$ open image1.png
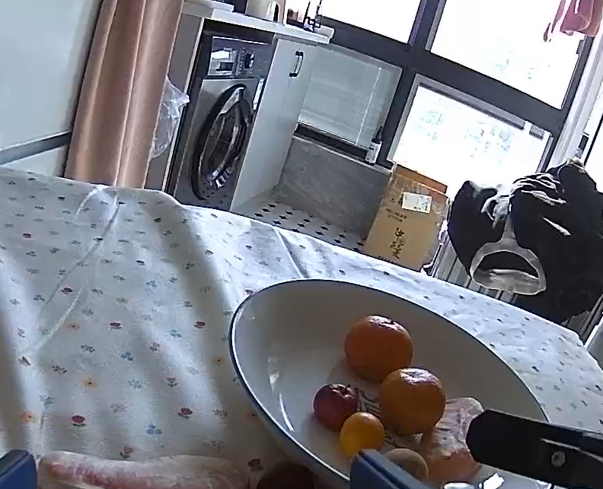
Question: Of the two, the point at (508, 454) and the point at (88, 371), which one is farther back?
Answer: It's the point at (88, 371).

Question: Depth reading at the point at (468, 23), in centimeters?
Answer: The camera is 261.5 cm from the point at (468, 23).

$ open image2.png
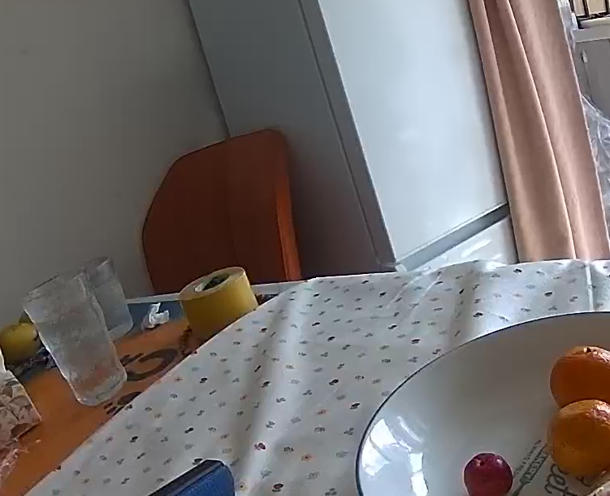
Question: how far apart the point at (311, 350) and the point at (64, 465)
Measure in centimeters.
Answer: Approximately 24.0 cm.

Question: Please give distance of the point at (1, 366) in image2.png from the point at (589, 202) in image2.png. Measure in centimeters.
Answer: Around 122.0 cm.

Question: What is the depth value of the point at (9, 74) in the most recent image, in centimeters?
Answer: Maybe 126.6 cm.

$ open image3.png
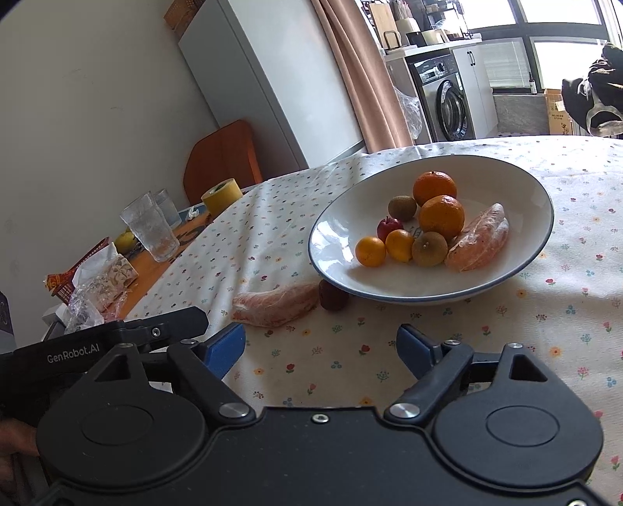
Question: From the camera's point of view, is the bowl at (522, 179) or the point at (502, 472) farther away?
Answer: I'd go with the bowl at (522, 179).

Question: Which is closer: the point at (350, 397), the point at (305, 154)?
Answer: The point at (350, 397) sits closer.

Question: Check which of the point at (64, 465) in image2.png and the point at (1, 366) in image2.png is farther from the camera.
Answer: I think the point at (1, 366) in image2.png.

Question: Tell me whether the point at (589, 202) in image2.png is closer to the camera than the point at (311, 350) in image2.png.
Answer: no

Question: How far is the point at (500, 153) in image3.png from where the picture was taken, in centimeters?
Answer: Close to 32.6 cm.

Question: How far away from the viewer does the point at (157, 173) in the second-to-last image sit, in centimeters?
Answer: Around 146.8 cm.

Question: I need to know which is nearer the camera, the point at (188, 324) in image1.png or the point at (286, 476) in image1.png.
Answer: The point at (286, 476) in image1.png.

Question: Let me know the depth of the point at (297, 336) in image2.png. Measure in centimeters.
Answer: It's 55.6 cm away.

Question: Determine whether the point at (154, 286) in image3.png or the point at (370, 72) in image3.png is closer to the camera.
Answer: The point at (154, 286) in image3.png is in front.

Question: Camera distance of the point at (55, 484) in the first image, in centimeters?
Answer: 19.5 cm or so.

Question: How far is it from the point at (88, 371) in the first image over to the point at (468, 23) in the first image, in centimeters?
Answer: I'd say 279.5 cm.

